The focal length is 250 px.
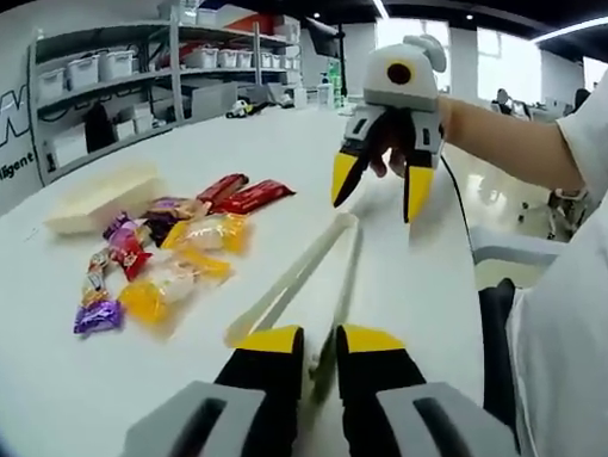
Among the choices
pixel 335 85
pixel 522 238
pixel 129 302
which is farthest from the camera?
pixel 335 85

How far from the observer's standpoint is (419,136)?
0.644 ft

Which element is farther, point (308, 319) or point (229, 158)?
point (229, 158)

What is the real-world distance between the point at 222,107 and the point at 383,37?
3.96 m

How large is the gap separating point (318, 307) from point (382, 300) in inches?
1.50

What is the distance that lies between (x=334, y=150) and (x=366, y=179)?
0.15 metres

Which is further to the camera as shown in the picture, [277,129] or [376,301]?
[277,129]

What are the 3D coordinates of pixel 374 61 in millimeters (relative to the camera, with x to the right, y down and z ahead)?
(61, -147, 180)

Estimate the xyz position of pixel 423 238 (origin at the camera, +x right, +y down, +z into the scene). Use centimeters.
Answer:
(9.9, 0.9, 19.2)

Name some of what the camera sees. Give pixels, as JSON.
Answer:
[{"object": "white shirt", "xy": [601, 286]}, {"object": "cream rectangular container", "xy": [100, 202]}]

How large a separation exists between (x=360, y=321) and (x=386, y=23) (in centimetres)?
570.5

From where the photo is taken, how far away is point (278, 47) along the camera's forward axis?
138.94 inches

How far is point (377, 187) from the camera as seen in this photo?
0.28 metres

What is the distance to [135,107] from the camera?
6.047 ft

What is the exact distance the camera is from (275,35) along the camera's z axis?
3486mm

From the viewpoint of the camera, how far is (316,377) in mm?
103

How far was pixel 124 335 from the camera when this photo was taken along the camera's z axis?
0.12 meters

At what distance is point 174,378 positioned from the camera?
0.10 meters
